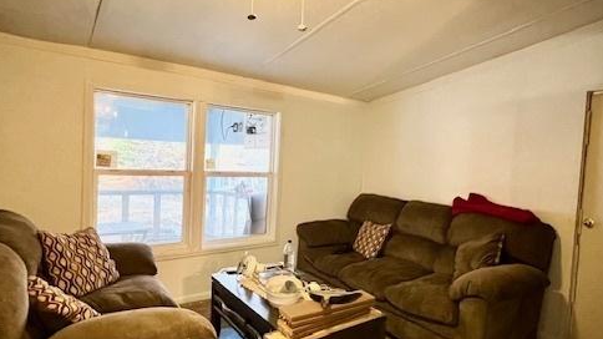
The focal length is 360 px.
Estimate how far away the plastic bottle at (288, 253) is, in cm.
262.7
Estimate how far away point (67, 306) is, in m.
1.377
